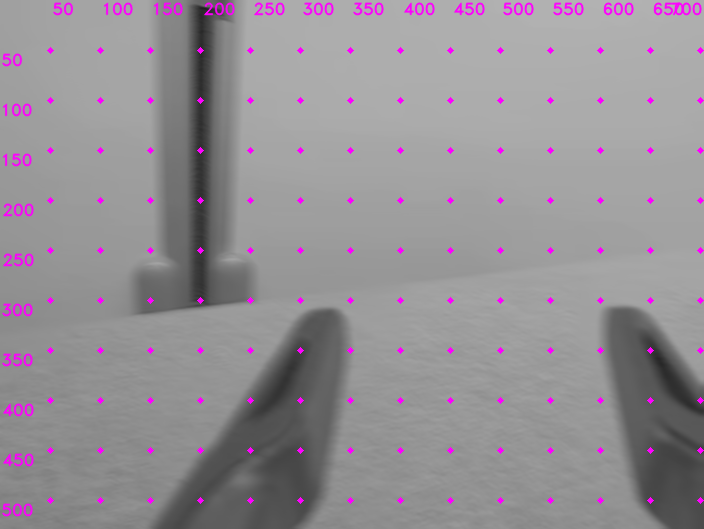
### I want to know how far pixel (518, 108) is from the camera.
approx. 75.6 cm

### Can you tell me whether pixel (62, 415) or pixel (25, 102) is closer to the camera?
pixel (62, 415)

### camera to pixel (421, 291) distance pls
approx. 40.8 cm

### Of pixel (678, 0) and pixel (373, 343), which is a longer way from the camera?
pixel (678, 0)

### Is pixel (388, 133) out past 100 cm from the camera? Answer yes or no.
no

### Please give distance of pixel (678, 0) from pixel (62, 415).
approx. 82.8 cm

